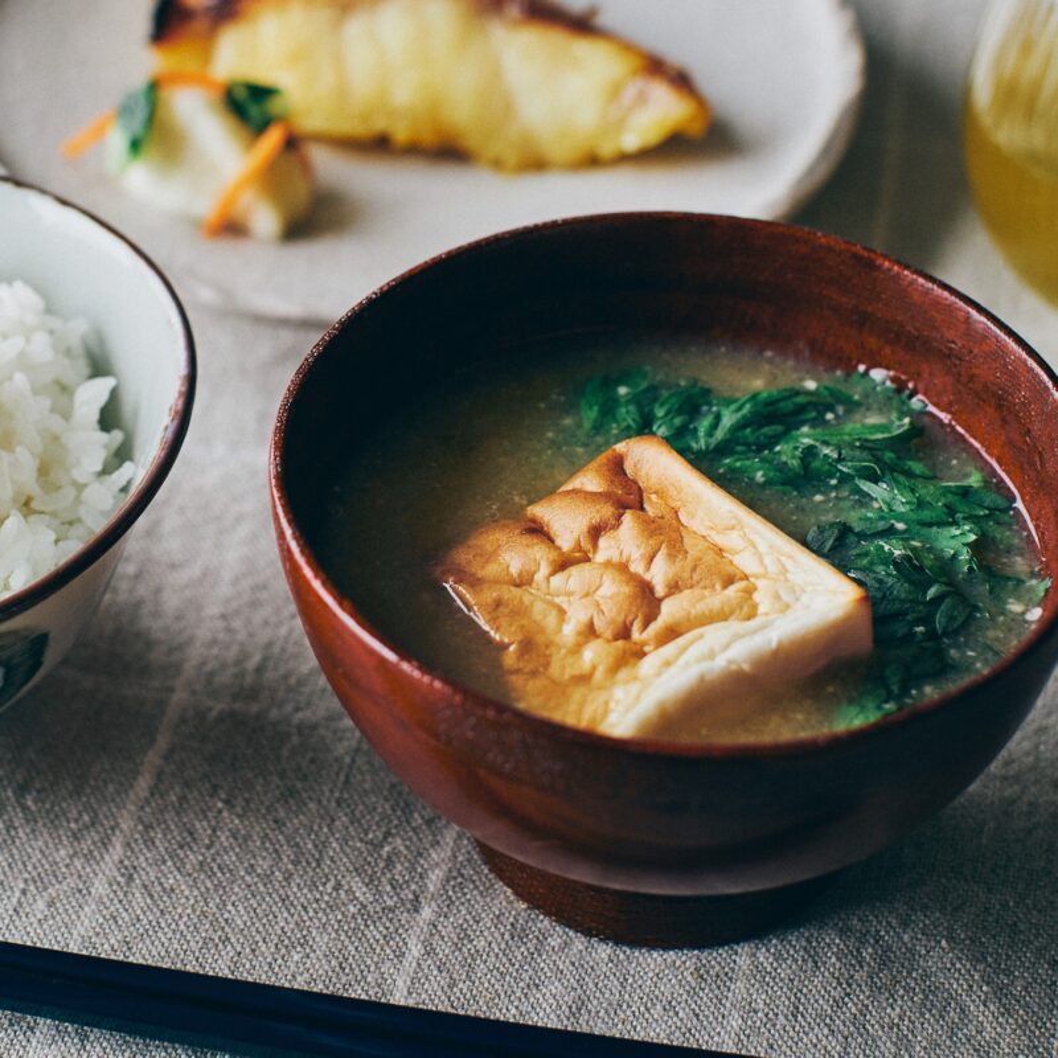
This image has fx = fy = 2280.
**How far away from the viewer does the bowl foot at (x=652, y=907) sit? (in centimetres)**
35.1 centimetres or so.

